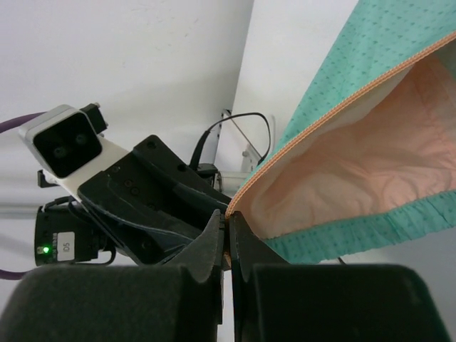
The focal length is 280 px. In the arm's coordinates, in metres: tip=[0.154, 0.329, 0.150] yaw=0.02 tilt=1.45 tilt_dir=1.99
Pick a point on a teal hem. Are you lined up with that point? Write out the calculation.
Teal hem: pixel (326, 241)
Where the gripper would land, going straight down: (415, 223)
Gap right in the picture: about -0.026 m
Gap up in the picture: about -0.010 m
Picture right, in the arm's axes = (cos(yaw), sin(yaw)) = (cos(0.02), sin(0.02)) = (1.000, 0.020)
Picture up, in the arm's axes = (-sin(yaw), cos(yaw)) = (-0.020, 1.000)
Move = gap right * picture right + gap up * picture up = -0.026 * (1.000, 0.020) + (-0.010) * (-0.020, 1.000) = (-0.026, -0.011) m
Goal = tip + move = (0.154, 0.329) + (-0.026, -0.011) = (0.128, 0.318) m
Length of the move = sqrt((-0.026)^2 + (-0.011)^2) = 0.028 m
Lined up (within 0.02 m)? 0.028 >= 0.02, so no
